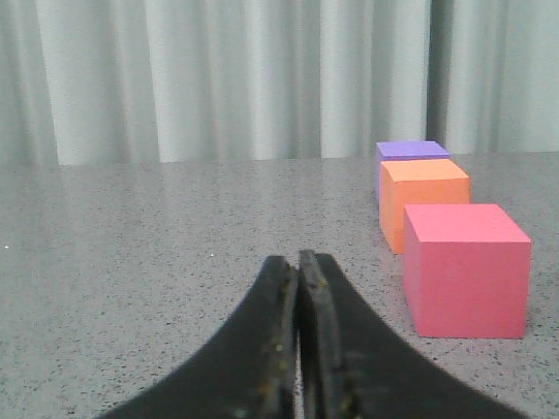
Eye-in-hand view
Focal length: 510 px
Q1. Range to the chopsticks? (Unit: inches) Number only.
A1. No chopsticks in this image.

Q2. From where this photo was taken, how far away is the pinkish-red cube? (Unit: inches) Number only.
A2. 11.1

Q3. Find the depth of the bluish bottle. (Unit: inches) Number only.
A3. No bluish bottle visible.

